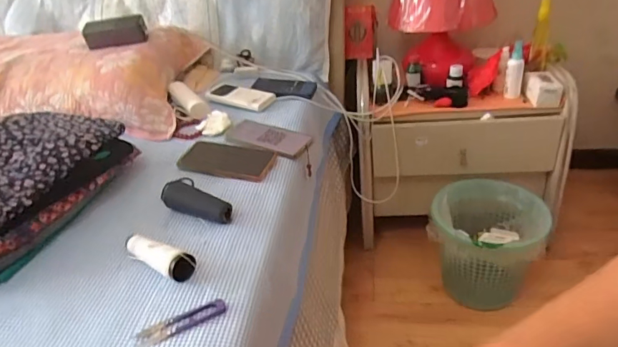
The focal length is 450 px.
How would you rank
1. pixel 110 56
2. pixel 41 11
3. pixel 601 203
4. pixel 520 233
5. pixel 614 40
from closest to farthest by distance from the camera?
pixel 110 56
pixel 520 233
pixel 41 11
pixel 614 40
pixel 601 203

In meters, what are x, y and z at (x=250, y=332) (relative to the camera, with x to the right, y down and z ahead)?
(-0.069, 0.188, 0.530)

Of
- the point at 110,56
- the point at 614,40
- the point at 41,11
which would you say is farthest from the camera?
the point at 614,40

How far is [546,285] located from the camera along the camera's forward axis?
1.039 metres

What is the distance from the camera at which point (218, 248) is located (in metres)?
0.608

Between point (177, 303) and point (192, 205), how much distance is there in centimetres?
16.5

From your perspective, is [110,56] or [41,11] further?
[41,11]

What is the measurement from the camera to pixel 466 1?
107.5 cm

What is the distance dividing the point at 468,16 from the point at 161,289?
0.955m

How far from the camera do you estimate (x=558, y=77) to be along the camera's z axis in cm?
102.8

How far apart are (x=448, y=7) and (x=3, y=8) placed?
1150 mm

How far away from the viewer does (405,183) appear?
1.172 meters

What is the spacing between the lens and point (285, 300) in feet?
2.118

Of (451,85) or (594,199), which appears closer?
(451,85)

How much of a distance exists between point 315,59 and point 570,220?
3.265ft

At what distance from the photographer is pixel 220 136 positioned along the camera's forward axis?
2.758 ft

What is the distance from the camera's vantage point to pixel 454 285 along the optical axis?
103.9 cm

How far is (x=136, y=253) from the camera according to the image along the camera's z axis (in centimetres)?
58.1

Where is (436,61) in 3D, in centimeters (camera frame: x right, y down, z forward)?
(33.3, -29.2, 117.0)

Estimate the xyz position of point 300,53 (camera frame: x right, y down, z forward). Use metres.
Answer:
(-0.023, -0.306, 1.143)

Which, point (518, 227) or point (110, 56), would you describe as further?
point (518, 227)

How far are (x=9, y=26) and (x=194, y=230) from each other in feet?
3.153

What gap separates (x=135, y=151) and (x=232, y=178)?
0.600 ft
